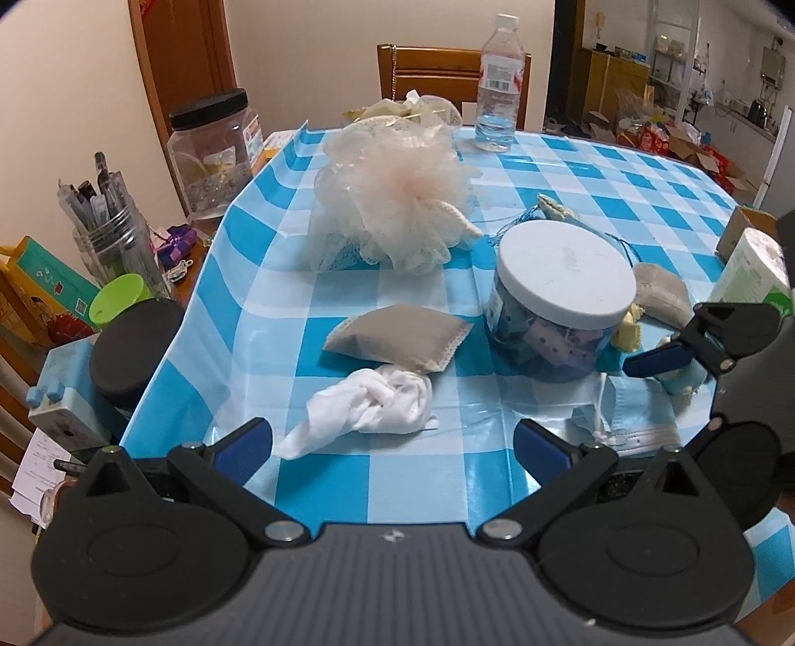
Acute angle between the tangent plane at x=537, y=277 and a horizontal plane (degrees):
1
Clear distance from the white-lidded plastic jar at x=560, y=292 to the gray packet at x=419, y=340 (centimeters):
1.3
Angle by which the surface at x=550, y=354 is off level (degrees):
88
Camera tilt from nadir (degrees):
42
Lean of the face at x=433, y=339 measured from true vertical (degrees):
82
